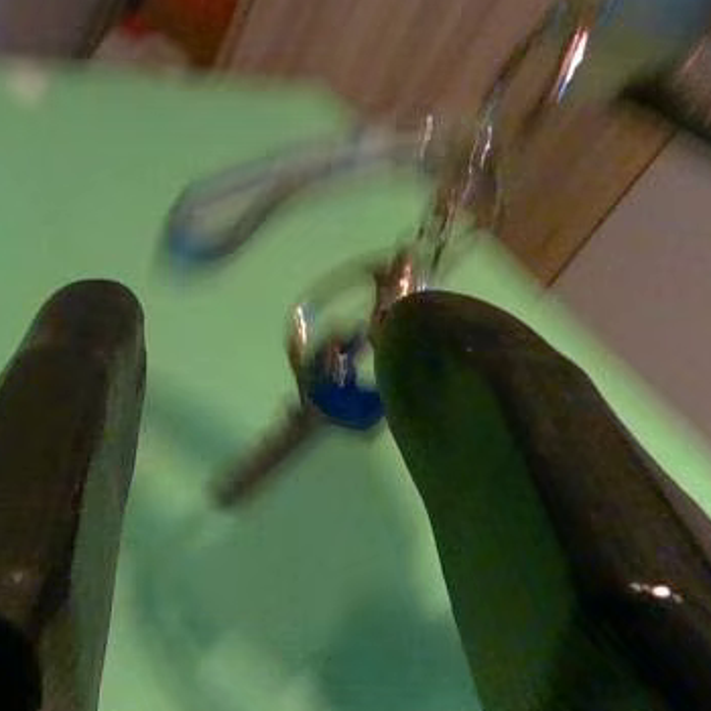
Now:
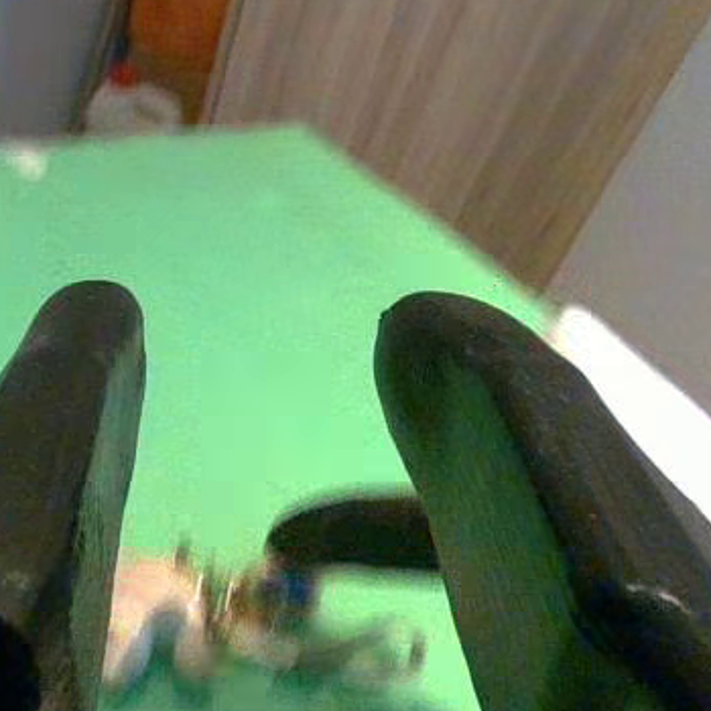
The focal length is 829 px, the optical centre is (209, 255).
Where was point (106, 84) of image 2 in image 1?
[117, 29]
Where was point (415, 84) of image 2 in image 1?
[437, 68]
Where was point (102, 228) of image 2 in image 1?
[98, 167]
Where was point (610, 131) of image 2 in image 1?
[631, 143]
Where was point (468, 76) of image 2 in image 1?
[492, 67]
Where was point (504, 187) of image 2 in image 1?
[513, 188]
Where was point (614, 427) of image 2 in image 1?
on the gripper
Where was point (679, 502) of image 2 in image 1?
on the gripper
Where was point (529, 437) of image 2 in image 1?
on the gripper
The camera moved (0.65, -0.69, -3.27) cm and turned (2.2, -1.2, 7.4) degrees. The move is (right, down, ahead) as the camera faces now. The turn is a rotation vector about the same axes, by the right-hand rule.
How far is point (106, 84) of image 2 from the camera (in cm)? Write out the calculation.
Same point in image 1: (117, 29)
Lens distortion: small
Corrected for the turn = (117, 29) rotated by (-2.2, 1.2, -7.4) degrees = (109, 76)
Disparity in y = 76 - 84 = -8 px, too small to triangulate
Estimated depth: about 116.5 cm
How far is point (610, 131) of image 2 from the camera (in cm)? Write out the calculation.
Same point in image 1: (631, 143)
Lens distortion: small
Corrected for the turn = (631, 143) rotated by (-2.2, 1.2, -7.4) degrees = (634, 119)
Disparity in x = 634 - 610 = 24 px
Pixels from centre = 634 - 209 = 425 px
Depth = (focal length * move right - pixels from centre * move ahead) / disparity = (829 * 0.65 - 425 * (-3.27)) / 24 = (538.85 - (-1389.75)) / 24 = 1928.6 / 24 = 80.4 cm
